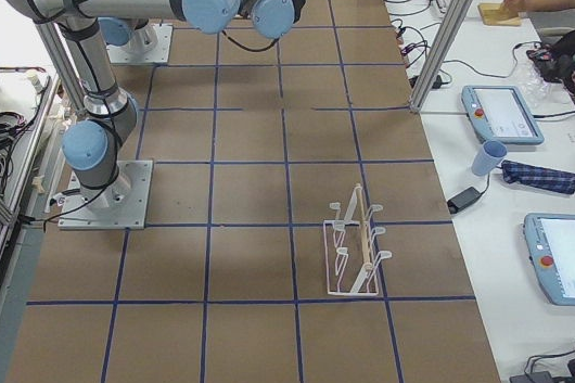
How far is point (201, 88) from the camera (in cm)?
147.8
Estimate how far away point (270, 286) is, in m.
1.085
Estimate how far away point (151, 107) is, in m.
1.432
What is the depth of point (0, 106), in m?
2.371
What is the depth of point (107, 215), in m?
1.185
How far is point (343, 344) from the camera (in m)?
1.005
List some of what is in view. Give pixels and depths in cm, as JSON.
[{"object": "blue plaid folded umbrella", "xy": [513, 171], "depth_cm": 133.1}, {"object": "black power adapter", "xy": [457, 202], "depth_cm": 128.6}, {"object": "blue cup on desk", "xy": [490, 153], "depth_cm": 130.4}, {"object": "aluminium frame post", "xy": [456, 14], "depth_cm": 110.6}, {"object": "white wire cup rack", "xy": [352, 258], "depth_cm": 111.8}]
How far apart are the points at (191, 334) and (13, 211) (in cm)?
149.1
